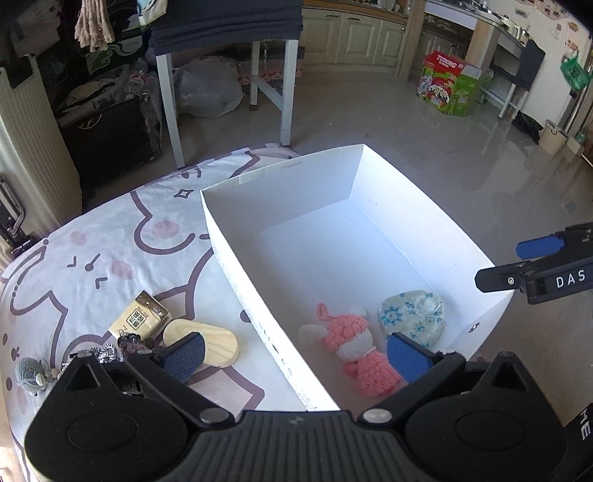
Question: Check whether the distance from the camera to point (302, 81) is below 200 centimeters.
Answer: yes

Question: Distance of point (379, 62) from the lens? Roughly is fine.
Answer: 147 centimeters

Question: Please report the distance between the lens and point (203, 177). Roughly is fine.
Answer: 48 centimeters

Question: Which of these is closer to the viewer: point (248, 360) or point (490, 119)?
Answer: point (248, 360)

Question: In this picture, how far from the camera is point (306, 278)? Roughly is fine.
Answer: 38 centimeters

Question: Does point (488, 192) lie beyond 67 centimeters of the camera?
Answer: yes

